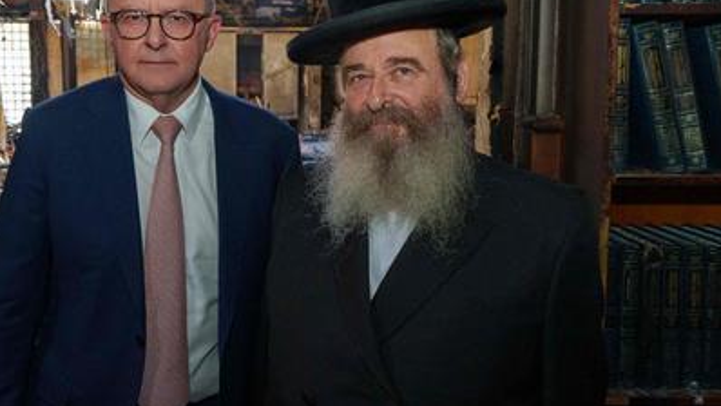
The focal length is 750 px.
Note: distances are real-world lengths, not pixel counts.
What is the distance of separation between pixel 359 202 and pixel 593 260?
0.46m

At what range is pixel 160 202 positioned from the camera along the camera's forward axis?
1583mm

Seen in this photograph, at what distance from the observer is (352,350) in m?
1.40

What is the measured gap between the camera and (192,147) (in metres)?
1.68

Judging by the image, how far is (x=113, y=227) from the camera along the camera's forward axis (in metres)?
1.52

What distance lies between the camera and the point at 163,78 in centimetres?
161

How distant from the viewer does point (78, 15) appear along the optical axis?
10.4 meters

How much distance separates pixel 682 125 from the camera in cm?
220

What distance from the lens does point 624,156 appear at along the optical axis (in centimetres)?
218

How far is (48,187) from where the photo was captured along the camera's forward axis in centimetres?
152

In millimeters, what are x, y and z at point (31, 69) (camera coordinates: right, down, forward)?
(-5124, -2083, 11305)

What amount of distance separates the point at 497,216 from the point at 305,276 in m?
0.39

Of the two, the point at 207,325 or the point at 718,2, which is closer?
the point at 207,325

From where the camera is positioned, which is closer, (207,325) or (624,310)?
(207,325)

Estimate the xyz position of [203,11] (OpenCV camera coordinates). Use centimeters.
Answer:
(-35, -43, 167)

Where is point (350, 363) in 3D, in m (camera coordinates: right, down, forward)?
(-0.02, 0.30, 1.40)

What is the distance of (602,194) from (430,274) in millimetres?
909

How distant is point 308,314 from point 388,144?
400 millimetres

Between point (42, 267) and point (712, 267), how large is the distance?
180 cm

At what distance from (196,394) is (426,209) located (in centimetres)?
66
